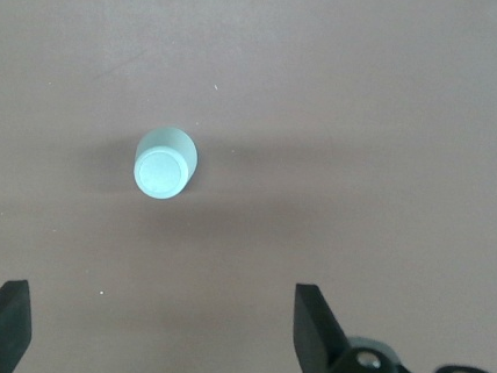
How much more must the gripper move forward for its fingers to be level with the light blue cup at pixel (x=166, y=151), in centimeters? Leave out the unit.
30.1
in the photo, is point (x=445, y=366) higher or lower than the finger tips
lower
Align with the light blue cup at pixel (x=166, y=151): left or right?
left
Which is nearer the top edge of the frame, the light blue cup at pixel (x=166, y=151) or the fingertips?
the light blue cup at pixel (x=166, y=151)
